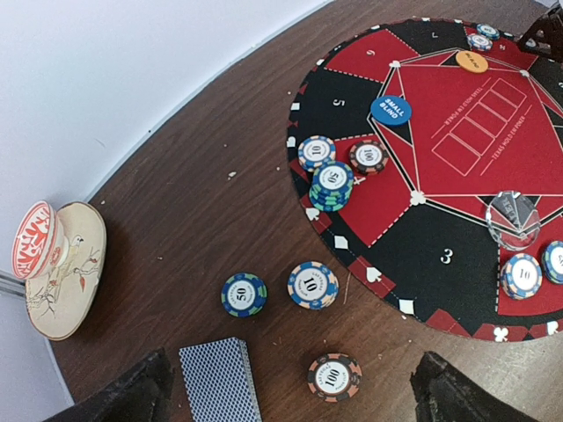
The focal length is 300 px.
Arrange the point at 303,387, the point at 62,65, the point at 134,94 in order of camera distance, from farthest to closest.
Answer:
the point at 134,94 → the point at 62,65 → the point at 303,387

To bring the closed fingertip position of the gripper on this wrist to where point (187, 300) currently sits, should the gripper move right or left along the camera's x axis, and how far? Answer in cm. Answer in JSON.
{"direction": "left", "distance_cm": 10.6}

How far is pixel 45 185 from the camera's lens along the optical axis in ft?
1.130

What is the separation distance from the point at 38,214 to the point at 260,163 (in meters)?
0.345

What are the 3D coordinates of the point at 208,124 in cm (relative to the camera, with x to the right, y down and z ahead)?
(-11.2, -13.1, 38.3)

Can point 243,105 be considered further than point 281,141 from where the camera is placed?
Yes

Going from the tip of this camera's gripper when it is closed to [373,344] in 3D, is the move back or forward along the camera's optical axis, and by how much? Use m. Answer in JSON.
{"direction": "forward", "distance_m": 0.137}

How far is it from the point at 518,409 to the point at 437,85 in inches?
14.60

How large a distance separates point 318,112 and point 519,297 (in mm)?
296

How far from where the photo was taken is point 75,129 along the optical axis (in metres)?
0.337

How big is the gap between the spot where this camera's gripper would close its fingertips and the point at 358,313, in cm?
16.4

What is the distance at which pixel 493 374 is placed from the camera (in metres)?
0.191

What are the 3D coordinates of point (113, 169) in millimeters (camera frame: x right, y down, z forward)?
(-278, -80, 407)

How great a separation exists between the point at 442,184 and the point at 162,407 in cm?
29.1

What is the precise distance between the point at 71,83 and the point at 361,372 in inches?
18.67

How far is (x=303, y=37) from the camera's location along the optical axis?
0.424 m

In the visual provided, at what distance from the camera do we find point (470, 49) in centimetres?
33.7

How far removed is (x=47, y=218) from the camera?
13.27 inches

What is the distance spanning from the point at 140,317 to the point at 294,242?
19.2 cm

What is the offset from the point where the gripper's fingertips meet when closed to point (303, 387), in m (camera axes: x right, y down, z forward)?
(0.010, 0.092, 0.135)

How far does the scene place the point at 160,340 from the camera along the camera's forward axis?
0.900 feet

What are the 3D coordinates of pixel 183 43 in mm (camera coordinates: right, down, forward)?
(-161, -266, 374)

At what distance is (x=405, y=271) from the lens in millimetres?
246

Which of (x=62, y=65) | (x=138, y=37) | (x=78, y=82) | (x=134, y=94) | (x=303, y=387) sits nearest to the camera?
(x=303, y=387)

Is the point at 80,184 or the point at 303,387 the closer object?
the point at 303,387

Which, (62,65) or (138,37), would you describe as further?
(138,37)

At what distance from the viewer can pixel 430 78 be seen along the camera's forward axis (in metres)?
0.328
